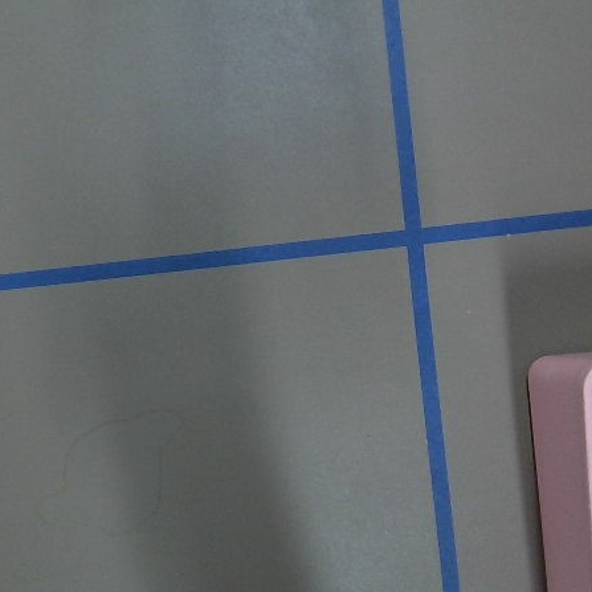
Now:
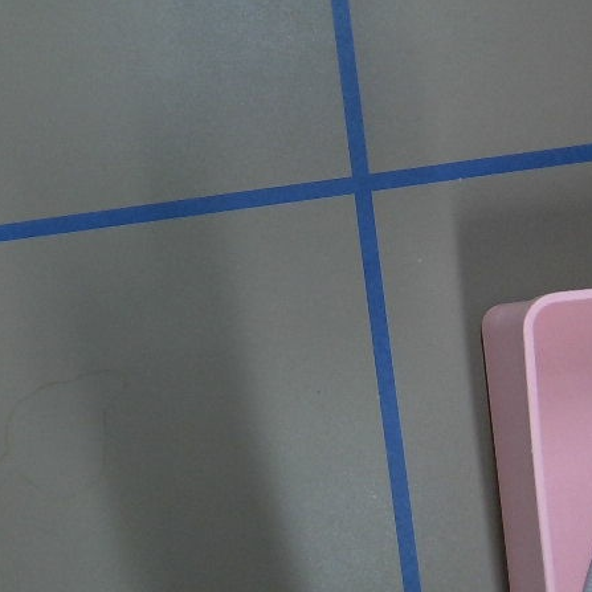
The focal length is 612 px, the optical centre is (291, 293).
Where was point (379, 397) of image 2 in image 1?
[427, 443]
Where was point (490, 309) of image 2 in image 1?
[537, 360]
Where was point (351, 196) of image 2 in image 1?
[404, 248]
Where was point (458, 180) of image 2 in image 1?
[507, 236]
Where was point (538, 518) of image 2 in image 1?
out of view
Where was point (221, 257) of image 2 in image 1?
[278, 303]
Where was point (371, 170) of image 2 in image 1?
[424, 224]
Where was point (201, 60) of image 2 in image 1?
[264, 116]
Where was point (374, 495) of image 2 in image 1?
[420, 538]
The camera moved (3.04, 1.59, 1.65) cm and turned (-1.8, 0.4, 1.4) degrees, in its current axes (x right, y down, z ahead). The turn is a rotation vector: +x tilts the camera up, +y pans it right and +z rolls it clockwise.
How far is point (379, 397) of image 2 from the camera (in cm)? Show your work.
Same point in image 1: (427, 443)
Lens distortion: small
With the camera's turn undone = (427, 443) rotated by (1.8, -0.4, -1.4) degrees = (425, 419)
Shift in x = 425 - 379 = 46 px
Pixels from centre = 425 - 291 = 134 px
Depth = (focal length · move right - pixels from centre · move ahead) / shift = (612 · 3.04 - 134 · 1.65) / 46 = (1860.48 - 221.1) / 46 = 1639.38 / 46 = 35.6 cm
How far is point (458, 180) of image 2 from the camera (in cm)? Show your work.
Same point in image 1: (507, 236)
Lens distortion: small
With the camera's turn undone = (507, 236) rotated by (1.8, -0.4, -1.4) degrees = (501, 211)
Shift in x = 501 - 458 = 43 px
Pixels from centre = 501 - 291 = 210 px
Depth = (focal length · move right - pixels from centre · move ahead) / shift = (612 · 3.04 - 210 · 1.65) / 43 = (1860.48 - 346.5) / 43 = 1513.98 / 43 = 35.2 cm
